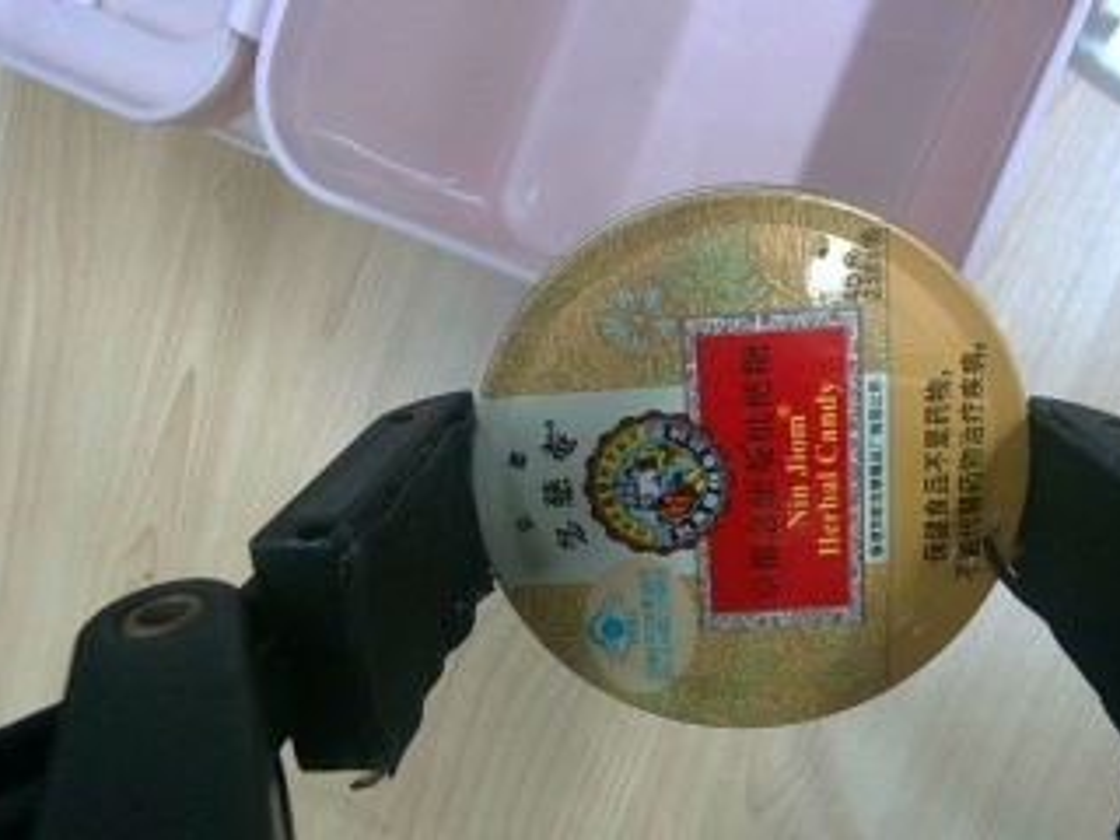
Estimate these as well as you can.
From where the picture was taken, the candy tin at [750, 453] is about 9.0 cm away.
Edge to edge, the candy tin at [750, 453] spans 6.6 cm.
